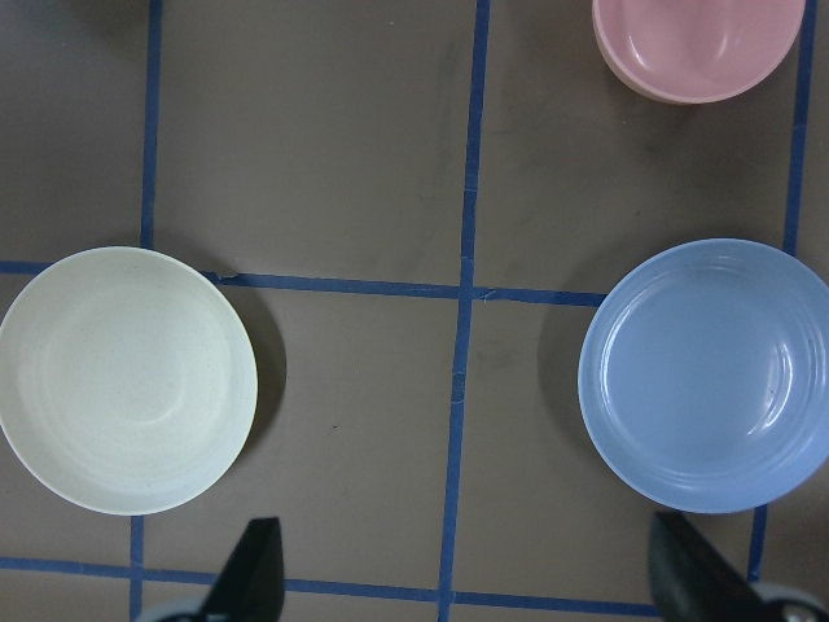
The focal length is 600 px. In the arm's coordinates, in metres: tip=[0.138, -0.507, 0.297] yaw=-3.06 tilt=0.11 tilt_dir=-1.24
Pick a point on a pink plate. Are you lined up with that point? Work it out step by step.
Pink plate: at (678, 51)
Going straight down, the gripper lands at: (445, 384)
Offset right in the picture ≈ 0.172 m
Offset up in the picture ≈ 0.242 m
Picture right, in the arm's axes = (cos(yaw), sin(yaw)) = (cos(-3.06), sin(-3.06)) = (-0.997, -0.082)
Picture up, in the arm's axes = (-sin(yaw), cos(yaw)) = (0.082, -0.997)
Move = offset right * picture right + offset up * picture up = 0.172 * (-0.997, -0.082) + 0.242 * (0.082, -0.997) = (-0.152, -0.255) m
New position = tip + move = (0.138, -0.507) + (-0.152, -0.255) = (-0.014, -0.762) m
Length of the move = sqrt((-0.152)^2 + (-0.255)^2) = 0.297 m
Lined up (within 0.02 m)? 0.297 >= 0.02, so no
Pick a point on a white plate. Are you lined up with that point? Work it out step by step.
White plate: at (127, 366)
Going straight down, the gripper lands at: (445, 384)
Offset right in the picture ≈ -0.245 m
Offset up in the picture ≈ 0.019 m
Picture right, in the arm's axes = (cos(yaw), sin(yaw)) = (cos(-3.06), sin(-3.06)) = (-0.997, -0.082)
Picture up, in the arm's axes = (-sin(yaw), cos(yaw)) = (0.082, -0.997)
Move = offset right * picture right + offset up * picture up = -0.245 * (-0.997, -0.082) + 0.019 * (0.082, -0.997) = (0.246, 0.001) m
New position = tip + move = (0.138, -0.507) + (0.246, 0.001) = (0.384, -0.506) m
Length of the move = sqrt(0.246^2 + 0.001^2) = 0.246 m
Lined up (within 0.02 m)? 0.246 >= 0.02, so no
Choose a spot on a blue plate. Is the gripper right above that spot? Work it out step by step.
Blue plate: at (704, 394)
Going straight down, the gripper lands at: (445, 384)
Offset right in the picture ≈ 0.195 m
Offset up in the picture ≈ -0.010 m
Picture right, in the arm's axes = (cos(yaw), sin(yaw)) = (cos(-3.06), sin(-3.06)) = (-0.997, -0.082)
Picture up, in the arm's axes = (-sin(yaw), cos(yaw)) = (0.082, -0.997)
Move = offset right * picture right + offset up * picture up = 0.195 * (-0.997, -0.082) + (-0.010) * (0.082, -0.997) = (-0.195, -0.006) m
New position = tip + move = (0.138, -0.507) + (-0.195, -0.006) = (-0.057, -0.513) m
Length of the move = sqrt((-0.195)^2 + (-0.006)^2) = 0.195 m
Lined up (within 0.02 m)? 0.195 >= 0.02, so no
